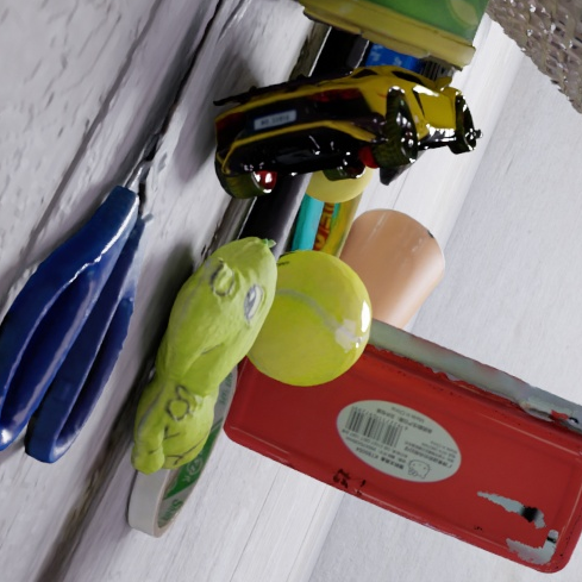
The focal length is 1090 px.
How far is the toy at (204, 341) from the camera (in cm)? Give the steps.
Opposite edges: (255, 238), (140, 473)
True size ≈ 10.2 cm
Size in the image = √((255 − 140)² + (473 − 238)²) = 262 px
Depth = focal length × true size / size in the image = 1090 × 10.2 / 262 = 42.4 cm
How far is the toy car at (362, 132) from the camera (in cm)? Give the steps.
Opposite edges: (214, 144), (471, 113)
True size ≈ 10.0 cm
Size in the image = √((471 − 214)² + (144 − 113)²) = 259 px
Depth = focal length × true size / size in the image = 1090 × 10.0 / 259 = 42.1 cm
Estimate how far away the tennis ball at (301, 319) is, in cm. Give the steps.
Opposite edges: (335, 256), (292, 386)
True size ≈ 6.7 cm
Size in the image = √((335 − 292)² + (386 − 256)²) = 137 px
Depth = focal length × true size / size in the image = 1090 × 6.7 / 137 = 53.3 cm
